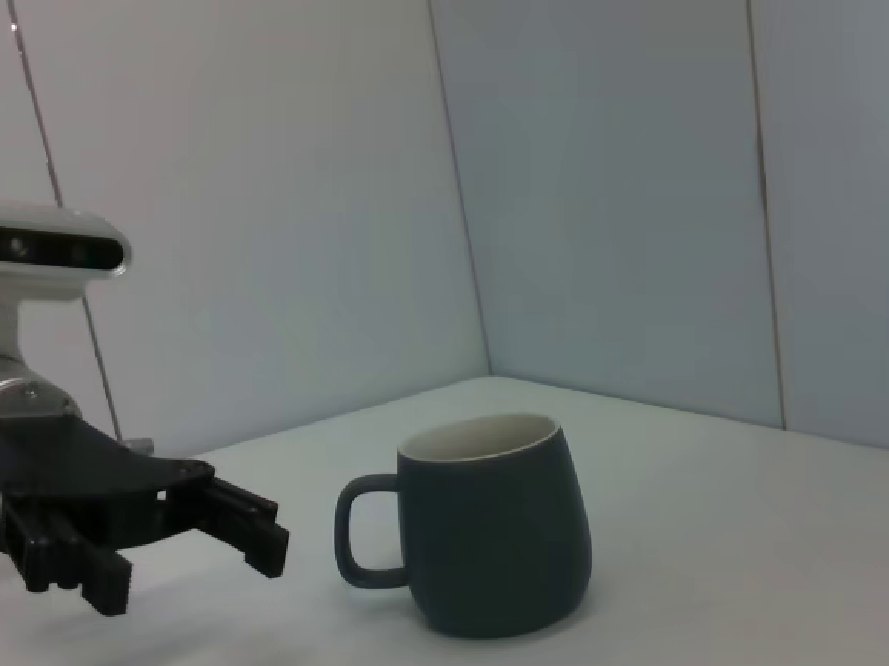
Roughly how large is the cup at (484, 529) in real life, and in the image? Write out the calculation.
Physical span ~ 13.6 cm
Edges: (336, 559), (584, 509)
Span in the image = sqrt((584 - 336)**2 + (559 - 509)**2) = 253 px
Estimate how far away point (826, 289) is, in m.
0.617
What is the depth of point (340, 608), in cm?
49.8
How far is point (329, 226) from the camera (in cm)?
93.6
